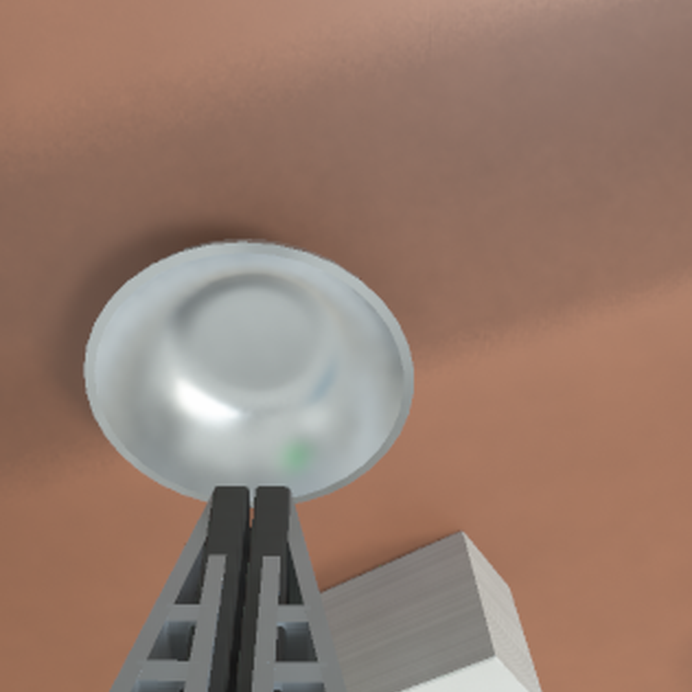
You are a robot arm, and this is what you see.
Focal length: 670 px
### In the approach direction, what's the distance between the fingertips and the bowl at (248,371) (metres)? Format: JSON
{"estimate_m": 0.097}

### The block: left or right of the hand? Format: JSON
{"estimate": "right"}

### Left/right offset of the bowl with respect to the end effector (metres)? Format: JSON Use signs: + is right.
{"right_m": -0.011}

